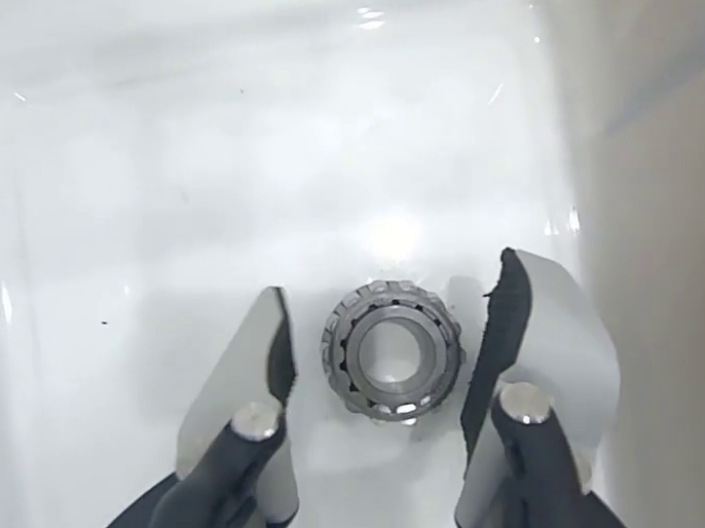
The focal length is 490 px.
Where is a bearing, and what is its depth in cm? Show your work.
Location: (395, 369)
Edge pixels: (369, 417), (413, 284)
Size in the image = √((413 - 369)² + (417 - 284)²) = 140 px
Real size ≈ 3.5 cm
Distance from the camera = focal length × real size / size in the image = 490 × 3.5 / 140 = 12.2 cm
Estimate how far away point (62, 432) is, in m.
0.136
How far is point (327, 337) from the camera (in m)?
0.123
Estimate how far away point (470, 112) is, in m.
0.137
